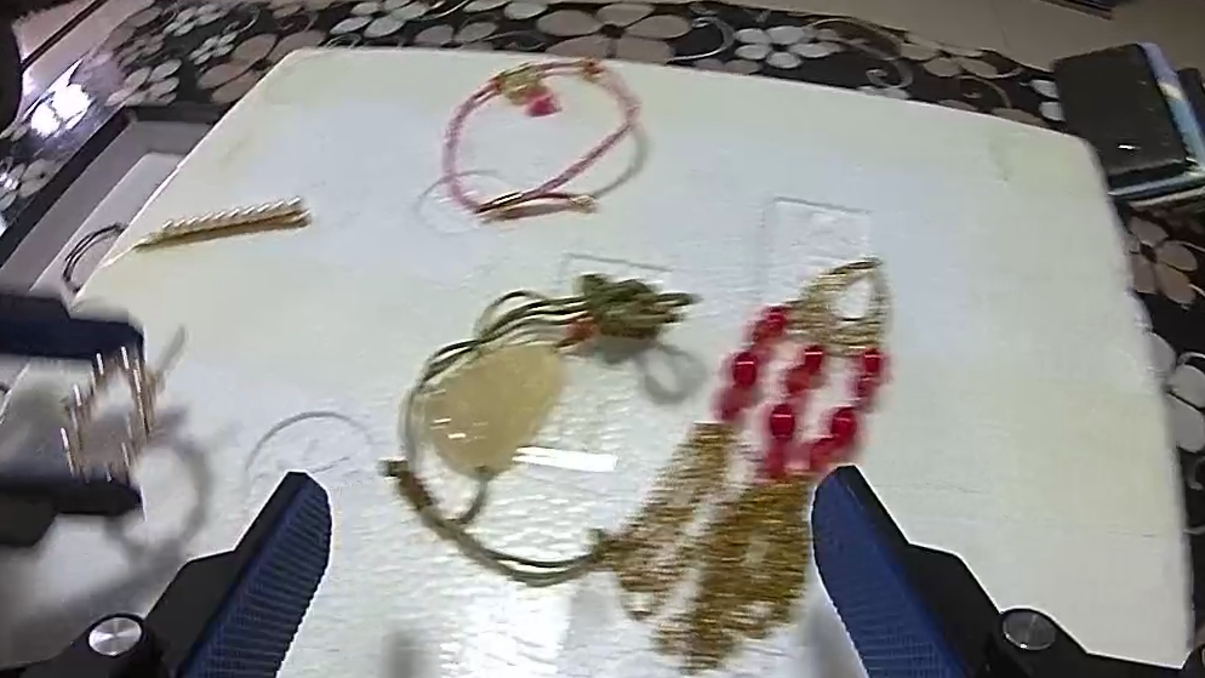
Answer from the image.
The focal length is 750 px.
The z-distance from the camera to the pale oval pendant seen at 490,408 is 0.17 metres.
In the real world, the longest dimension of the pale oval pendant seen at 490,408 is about 0.04 metres.
